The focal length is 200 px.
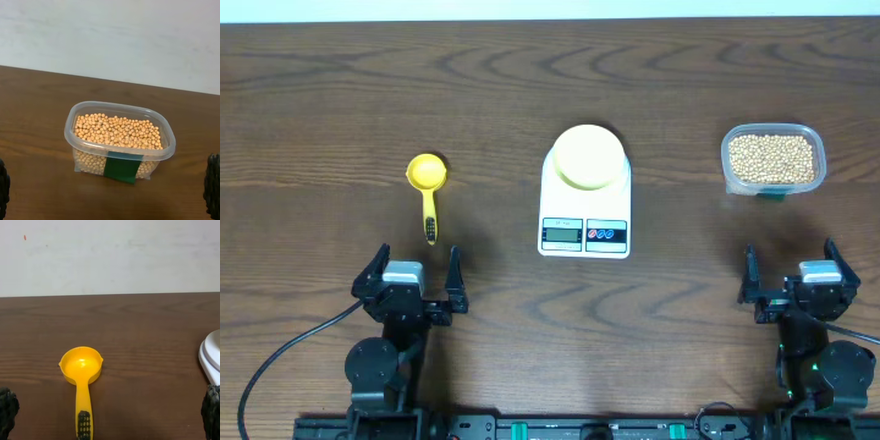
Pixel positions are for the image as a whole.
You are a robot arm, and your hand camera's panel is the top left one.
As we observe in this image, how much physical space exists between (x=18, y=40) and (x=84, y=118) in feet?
1.229

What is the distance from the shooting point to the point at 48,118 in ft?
1.328

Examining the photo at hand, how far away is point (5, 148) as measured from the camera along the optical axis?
31.9 centimetres

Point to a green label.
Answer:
[123,167]

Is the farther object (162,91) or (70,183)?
(162,91)

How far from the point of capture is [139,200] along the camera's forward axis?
275mm

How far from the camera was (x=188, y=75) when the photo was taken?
0.631 m

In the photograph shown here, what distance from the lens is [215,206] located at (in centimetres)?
8.5

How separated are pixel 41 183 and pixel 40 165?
0.034 m

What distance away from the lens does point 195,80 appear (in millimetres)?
641

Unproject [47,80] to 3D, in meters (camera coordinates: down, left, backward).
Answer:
(-0.085, 0.179, -0.559)

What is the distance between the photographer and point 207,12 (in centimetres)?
54.1

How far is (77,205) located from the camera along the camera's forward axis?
255 mm

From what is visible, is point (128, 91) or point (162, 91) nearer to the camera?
point (128, 91)

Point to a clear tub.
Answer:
[119, 142]

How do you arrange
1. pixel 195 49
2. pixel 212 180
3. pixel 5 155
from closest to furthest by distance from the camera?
pixel 212 180
pixel 5 155
pixel 195 49

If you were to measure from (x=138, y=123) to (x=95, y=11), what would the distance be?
0.349 m

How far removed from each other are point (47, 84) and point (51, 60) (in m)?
0.090

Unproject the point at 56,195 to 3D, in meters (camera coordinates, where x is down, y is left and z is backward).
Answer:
(0.114, 0.072, -0.262)
